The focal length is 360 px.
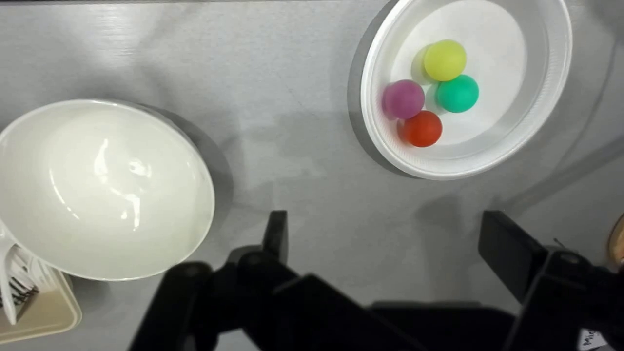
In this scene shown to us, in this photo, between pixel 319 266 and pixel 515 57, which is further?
pixel 319 266

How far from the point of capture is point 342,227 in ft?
1.500

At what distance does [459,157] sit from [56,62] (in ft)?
1.375

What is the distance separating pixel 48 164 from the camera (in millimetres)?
337

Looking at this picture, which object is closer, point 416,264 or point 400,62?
point 400,62

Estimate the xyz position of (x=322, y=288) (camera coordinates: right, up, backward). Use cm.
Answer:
(0.2, -3.0, -9.4)

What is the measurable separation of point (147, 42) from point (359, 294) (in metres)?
0.409

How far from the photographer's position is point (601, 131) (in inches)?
17.59

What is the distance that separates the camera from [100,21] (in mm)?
312

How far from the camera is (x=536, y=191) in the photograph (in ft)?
1.558

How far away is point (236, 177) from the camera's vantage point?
40.1 cm

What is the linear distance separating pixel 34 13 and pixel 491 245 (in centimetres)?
38.2

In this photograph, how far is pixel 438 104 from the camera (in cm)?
39.4

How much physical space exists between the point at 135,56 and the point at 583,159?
1.761ft

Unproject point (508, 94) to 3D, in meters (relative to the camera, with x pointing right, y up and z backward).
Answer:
(0.218, 0.091, -0.400)

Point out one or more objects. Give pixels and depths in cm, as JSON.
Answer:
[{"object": "table", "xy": [273, 58], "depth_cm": 35.2}]

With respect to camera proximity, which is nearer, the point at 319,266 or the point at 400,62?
the point at 400,62

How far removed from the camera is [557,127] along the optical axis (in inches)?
17.07
